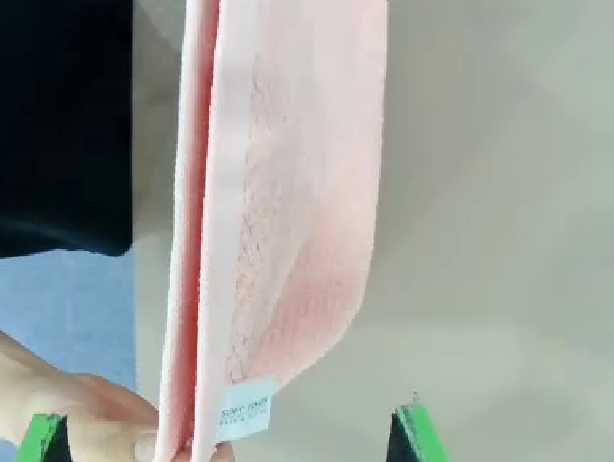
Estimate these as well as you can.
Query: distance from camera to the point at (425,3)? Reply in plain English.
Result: The estimated depth of the point at (425,3) from the camera is 56.9cm.
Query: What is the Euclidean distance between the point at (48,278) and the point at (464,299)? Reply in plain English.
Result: The straight-line distance between the point at (48,278) and the point at (464,299) is 161.1cm.
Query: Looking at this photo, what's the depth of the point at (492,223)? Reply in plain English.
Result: The camera is separated from the point at (492,223) by 56.7cm.
